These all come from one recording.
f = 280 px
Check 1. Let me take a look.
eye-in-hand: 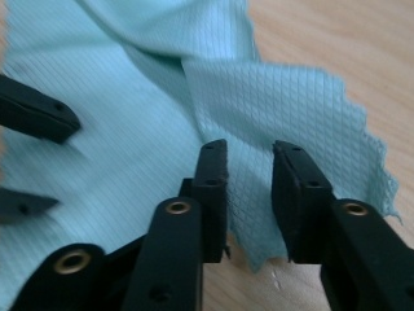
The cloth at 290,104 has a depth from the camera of 12 cm.
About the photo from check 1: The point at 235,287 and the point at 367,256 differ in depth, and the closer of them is the point at 367,256.
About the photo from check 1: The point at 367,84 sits 16 cm from the camera.
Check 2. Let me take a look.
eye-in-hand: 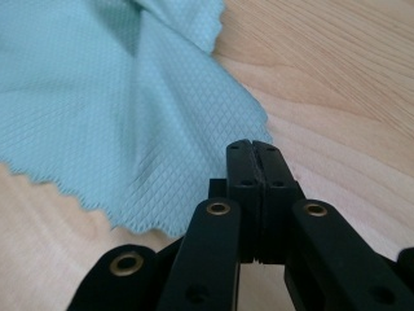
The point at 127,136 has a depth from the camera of 14 cm.
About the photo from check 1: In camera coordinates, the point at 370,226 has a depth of 6 cm.
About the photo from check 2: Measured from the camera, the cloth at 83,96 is 15 cm away.
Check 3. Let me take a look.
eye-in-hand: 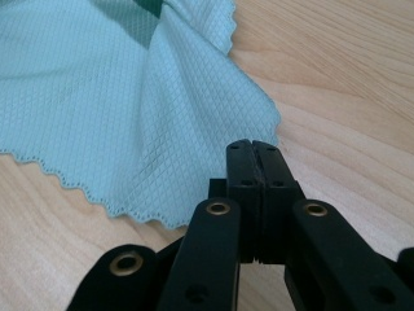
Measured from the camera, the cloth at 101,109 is 15 cm away.
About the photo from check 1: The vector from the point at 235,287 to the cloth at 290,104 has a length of 8 cm.
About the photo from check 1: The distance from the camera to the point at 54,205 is 12 cm.
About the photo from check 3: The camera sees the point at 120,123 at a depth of 15 cm.
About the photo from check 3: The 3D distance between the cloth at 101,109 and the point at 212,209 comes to 10 cm.
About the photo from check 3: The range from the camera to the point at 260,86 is 15 cm.
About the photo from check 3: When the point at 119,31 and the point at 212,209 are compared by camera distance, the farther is the point at 119,31.
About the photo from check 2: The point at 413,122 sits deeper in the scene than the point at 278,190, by 6 cm.
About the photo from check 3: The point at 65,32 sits 18 cm from the camera.
